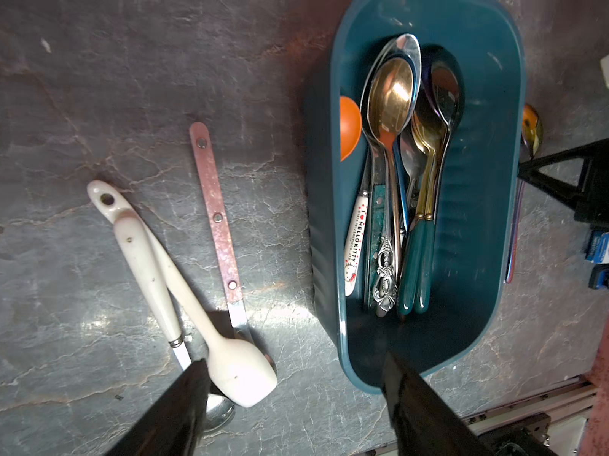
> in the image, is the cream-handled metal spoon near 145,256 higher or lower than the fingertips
higher
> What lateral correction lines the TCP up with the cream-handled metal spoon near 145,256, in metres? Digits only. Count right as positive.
-0.092
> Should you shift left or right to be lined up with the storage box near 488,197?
right
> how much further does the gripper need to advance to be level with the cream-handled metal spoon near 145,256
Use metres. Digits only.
0.068
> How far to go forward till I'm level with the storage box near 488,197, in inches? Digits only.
5.5
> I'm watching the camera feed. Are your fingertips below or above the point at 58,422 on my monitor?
above
